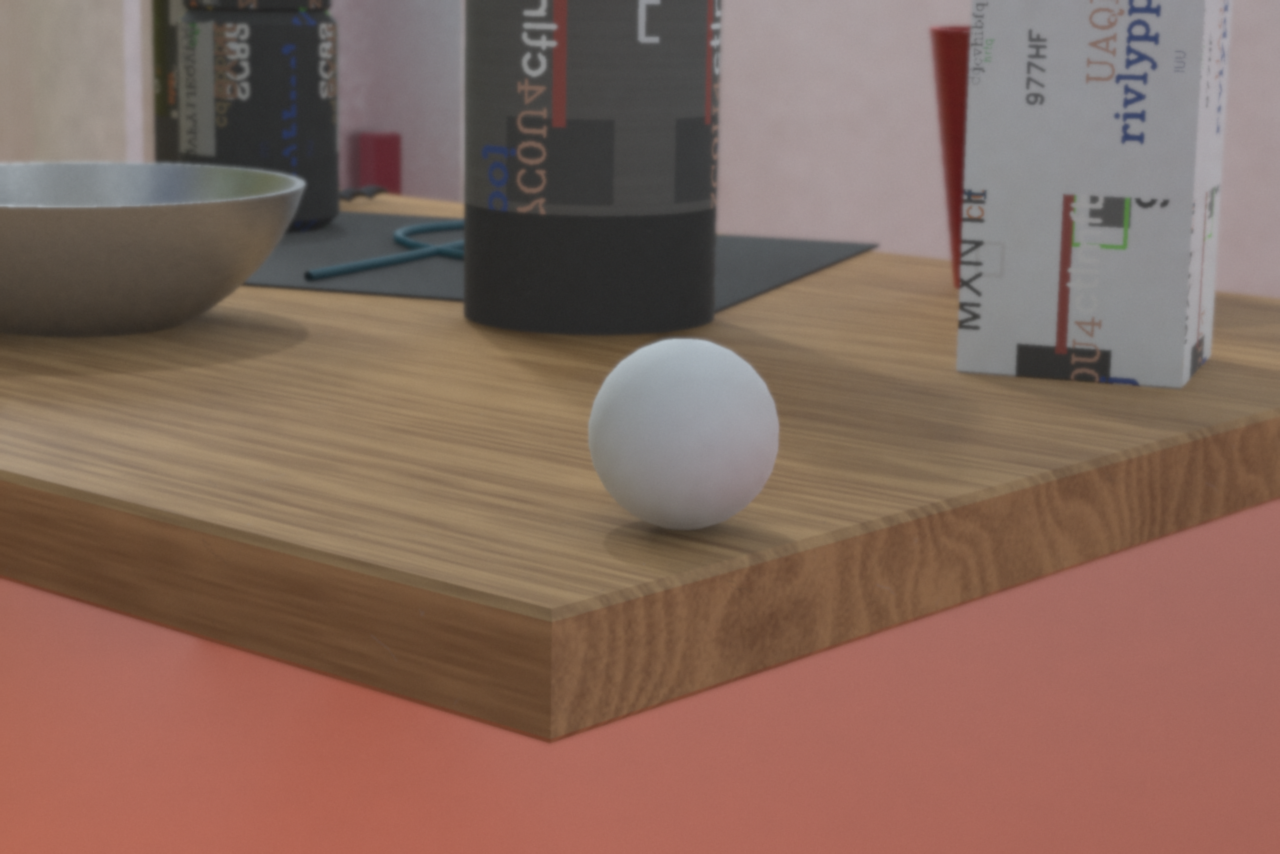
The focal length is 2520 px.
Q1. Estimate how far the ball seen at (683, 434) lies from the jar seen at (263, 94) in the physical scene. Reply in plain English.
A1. The ball seen at (683, 434) lies at a distance from the jar seen at (263, 94) of about 57.4 cm.

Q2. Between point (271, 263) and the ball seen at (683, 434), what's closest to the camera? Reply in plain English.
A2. Checking point (271, 263) against the ball seen at (683, 434), the one with less depth is the ball seen at (683, 434).

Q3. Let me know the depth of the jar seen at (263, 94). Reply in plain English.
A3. In this image, the depth of the jar seen at (263, 94) is roughly 108.2 cm.

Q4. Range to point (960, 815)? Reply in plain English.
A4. From where the picture was taken, point (960, 815) is about 233.8 cm away.

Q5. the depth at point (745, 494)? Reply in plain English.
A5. The range from the camera to point (745, 494) is 56.4 cm.

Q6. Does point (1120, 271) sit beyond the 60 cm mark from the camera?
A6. Yes

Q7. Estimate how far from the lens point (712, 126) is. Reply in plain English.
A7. The estimated depth of point (712, 126) from the camera is 85.5 cm.

